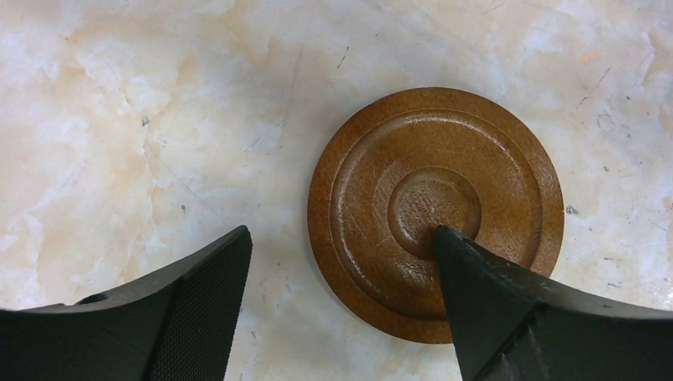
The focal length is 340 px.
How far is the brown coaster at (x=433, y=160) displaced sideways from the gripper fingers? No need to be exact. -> Right by 4 cm
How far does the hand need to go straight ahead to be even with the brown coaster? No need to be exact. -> Around 3 cm
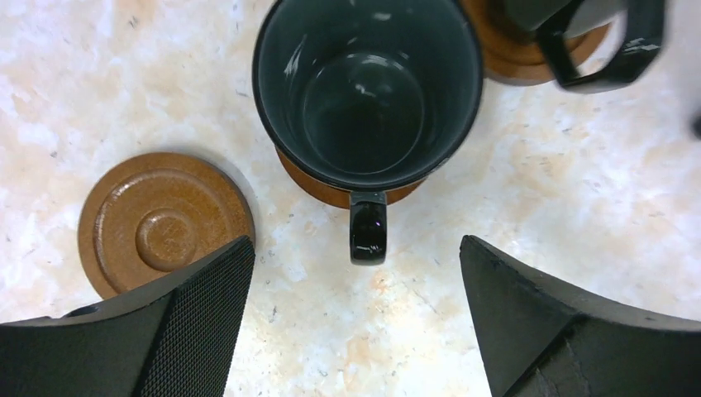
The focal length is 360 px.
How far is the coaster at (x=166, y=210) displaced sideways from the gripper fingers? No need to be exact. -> Left by 12 cm
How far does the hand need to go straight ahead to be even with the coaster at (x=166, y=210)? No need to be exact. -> Around 6 cm
